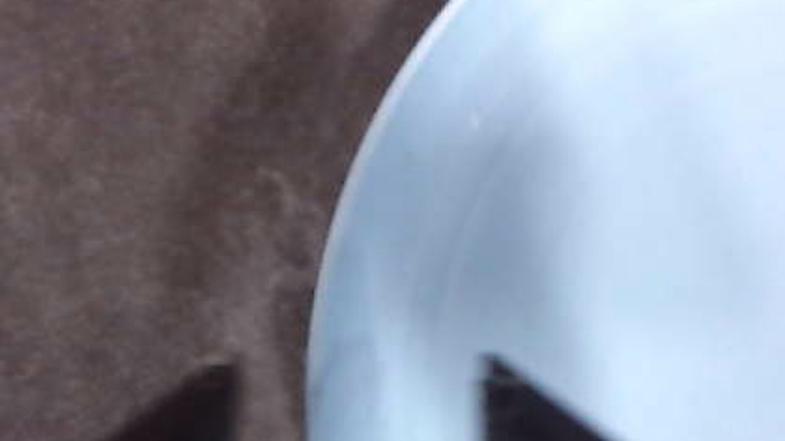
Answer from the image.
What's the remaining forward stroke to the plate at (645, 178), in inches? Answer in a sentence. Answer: The forward distance from the fingertips along the gripper's pointing direction to the plate at (645, 178) is 1.6 in.
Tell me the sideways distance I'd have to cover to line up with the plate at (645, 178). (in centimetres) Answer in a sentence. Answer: The off-center distance of the plate at (645, 178) from the gripper centerline is 5.5 cm to the right.
